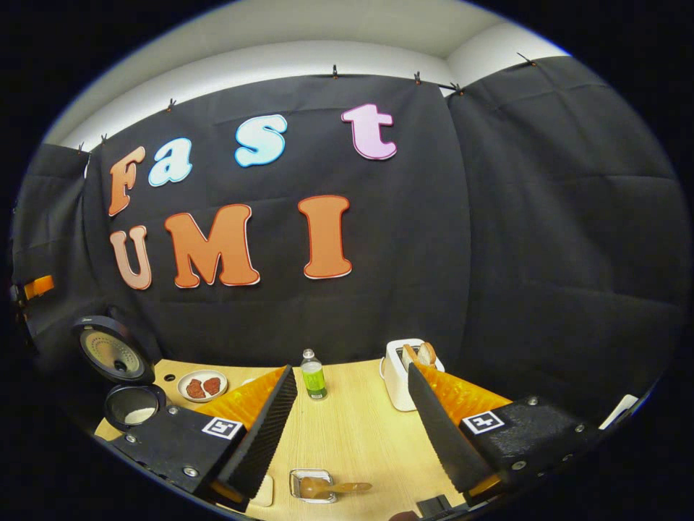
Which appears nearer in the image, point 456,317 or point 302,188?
point 302,188

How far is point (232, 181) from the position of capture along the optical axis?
0.68m

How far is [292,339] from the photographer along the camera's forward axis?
79.0 cm

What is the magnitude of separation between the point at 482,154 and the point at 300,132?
0.66 m

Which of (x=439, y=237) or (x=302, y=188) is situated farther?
(x=439, y=237)

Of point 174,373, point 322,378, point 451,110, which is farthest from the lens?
point 451,110

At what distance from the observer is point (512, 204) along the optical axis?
1.941 ft

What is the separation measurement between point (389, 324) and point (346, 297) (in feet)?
0.67

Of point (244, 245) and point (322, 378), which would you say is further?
point (244, 245)

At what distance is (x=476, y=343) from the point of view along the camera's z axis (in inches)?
30.22

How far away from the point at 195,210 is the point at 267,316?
509mm

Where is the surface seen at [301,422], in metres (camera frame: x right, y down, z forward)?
(-0.126, 0.499, 0.475)

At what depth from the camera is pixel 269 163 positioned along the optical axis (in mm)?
686

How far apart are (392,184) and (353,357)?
2.425 ft

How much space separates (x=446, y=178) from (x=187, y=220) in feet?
3.16

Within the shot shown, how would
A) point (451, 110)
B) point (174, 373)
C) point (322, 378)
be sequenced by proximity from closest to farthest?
point (322, 378) → point (174, 373) → point (451, 110)

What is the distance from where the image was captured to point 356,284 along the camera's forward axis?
0.78 meters

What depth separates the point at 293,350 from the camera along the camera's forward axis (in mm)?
797

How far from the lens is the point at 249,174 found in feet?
2.24

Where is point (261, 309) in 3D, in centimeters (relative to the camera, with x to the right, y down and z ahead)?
(-30.3, 19.4, 76.0)

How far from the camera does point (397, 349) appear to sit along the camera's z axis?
0.60m

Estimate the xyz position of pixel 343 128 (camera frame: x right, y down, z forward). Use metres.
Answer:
(-0.014, -0.529, 0.693)

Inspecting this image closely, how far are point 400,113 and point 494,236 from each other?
63.0cm
